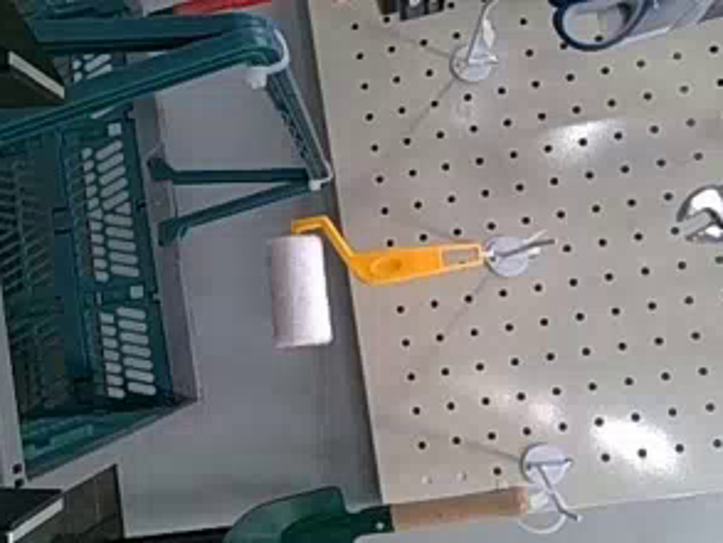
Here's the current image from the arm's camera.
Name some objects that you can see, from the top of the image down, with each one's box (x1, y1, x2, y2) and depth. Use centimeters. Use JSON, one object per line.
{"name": "metal pegboard hook", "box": [452, 0, 498, 84], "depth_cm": 46.2}
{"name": "metal pegboard hook", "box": [484, 230, 555, 279], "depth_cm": 44.6}
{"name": "metal pegboard hook", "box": [518, 444, 582, 536], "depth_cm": 43.3}

